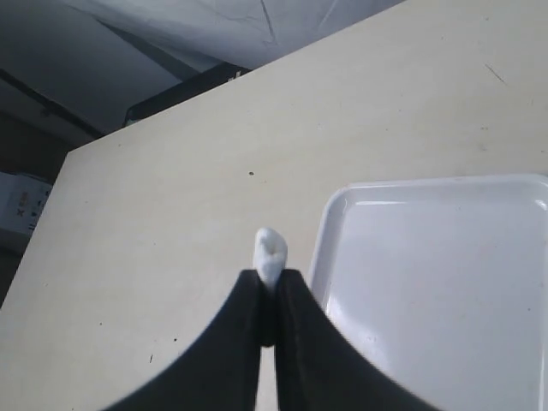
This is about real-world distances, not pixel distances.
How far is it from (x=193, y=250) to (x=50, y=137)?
5.763 feet

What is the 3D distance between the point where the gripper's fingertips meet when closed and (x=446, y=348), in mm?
221

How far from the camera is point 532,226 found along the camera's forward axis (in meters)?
0.287

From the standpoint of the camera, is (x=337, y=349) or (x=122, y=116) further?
(x=122, y=116)

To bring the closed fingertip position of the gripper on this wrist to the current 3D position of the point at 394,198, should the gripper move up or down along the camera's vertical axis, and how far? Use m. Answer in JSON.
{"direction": "up", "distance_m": 0.023}

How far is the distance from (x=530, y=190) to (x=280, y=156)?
0.270 metres

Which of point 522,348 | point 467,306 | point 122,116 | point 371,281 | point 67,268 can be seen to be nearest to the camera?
point 522,348

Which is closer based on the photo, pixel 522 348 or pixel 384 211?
pixel 522 348

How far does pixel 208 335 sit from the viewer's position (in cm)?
8.2

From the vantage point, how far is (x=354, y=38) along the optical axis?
1.652 ft

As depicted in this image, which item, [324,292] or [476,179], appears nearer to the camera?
[476,179]

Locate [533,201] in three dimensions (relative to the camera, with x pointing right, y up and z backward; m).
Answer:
(0.179, -0.010, -0.292)

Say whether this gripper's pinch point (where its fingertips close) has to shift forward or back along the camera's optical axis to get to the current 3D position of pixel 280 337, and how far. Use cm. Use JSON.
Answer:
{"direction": "back", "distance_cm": 2.6}

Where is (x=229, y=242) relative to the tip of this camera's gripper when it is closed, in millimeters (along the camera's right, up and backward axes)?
(-49, -32, -372)

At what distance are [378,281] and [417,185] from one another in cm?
8.5

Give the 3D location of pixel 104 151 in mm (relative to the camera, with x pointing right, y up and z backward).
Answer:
(-351, 77, -889)

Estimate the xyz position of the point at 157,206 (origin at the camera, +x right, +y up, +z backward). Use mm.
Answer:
(-175, -29, -642)

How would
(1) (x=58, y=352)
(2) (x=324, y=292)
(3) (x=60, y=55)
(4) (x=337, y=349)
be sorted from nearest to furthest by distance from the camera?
(4) (x=337, y=349) → (2) (x=324, y=292) → (1) (x=58, y=352) → (3) (x=60, y=55)

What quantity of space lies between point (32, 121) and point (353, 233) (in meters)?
1.928

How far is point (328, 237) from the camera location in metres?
0.393

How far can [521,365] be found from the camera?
0.258m

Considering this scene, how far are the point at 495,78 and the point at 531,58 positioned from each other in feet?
0.094

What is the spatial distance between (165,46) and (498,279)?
1.030 metres

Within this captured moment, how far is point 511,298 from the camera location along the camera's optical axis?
276 mm

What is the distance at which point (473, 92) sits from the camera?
0.364 meters

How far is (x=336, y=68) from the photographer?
502 millimetres

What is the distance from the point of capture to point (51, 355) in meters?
0.654
